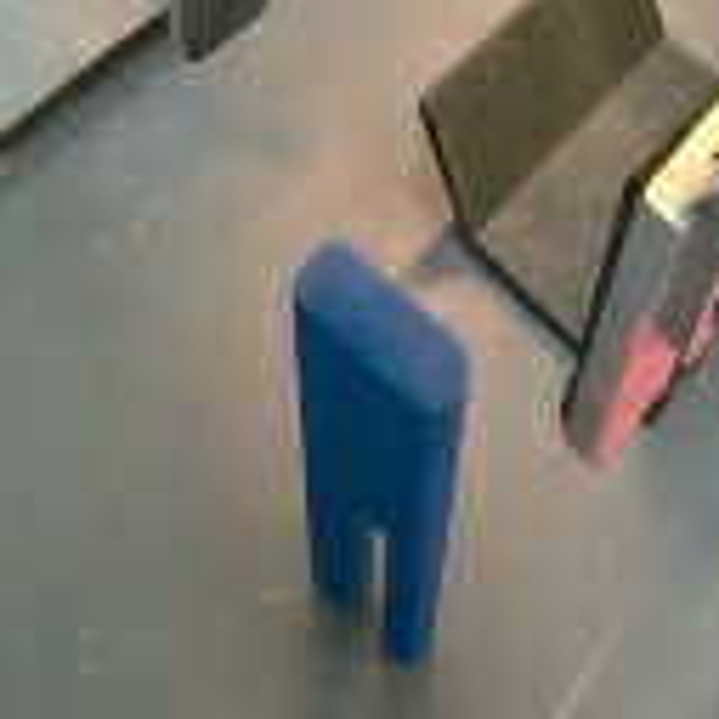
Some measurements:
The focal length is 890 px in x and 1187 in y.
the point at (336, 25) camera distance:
37.4cm
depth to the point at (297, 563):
26.5cm
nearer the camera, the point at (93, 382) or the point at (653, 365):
The point at (653, 365)
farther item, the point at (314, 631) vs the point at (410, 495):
The point at (314, 631)
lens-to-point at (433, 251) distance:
31.9cm
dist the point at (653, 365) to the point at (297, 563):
16.6cm
